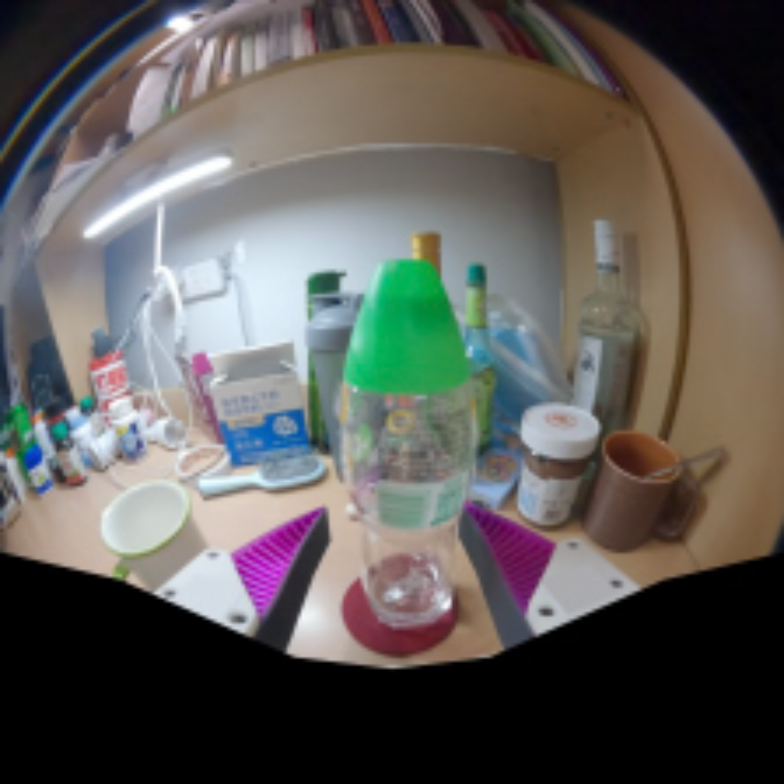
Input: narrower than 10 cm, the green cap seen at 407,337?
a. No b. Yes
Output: b
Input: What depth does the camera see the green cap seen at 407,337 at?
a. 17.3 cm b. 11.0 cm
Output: b
